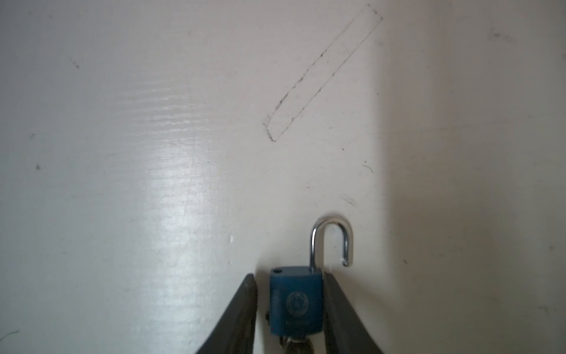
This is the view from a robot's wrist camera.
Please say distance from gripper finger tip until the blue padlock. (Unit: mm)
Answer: 7
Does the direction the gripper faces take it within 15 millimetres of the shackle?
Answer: no
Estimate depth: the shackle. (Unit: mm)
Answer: 101
